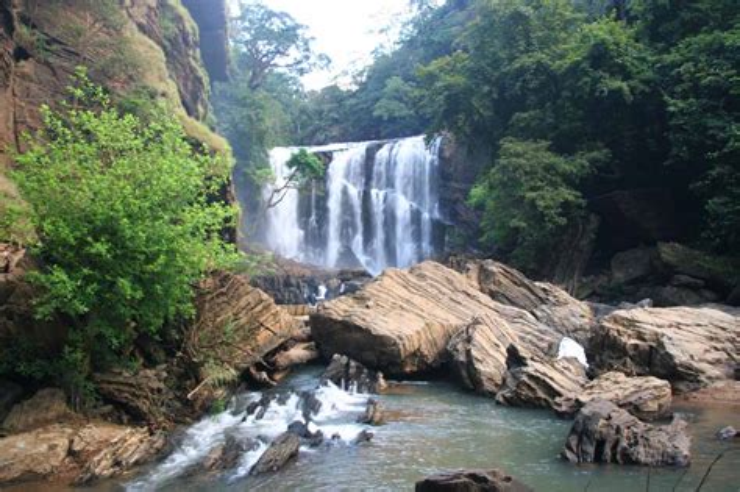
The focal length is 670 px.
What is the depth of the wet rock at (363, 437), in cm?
1108.2
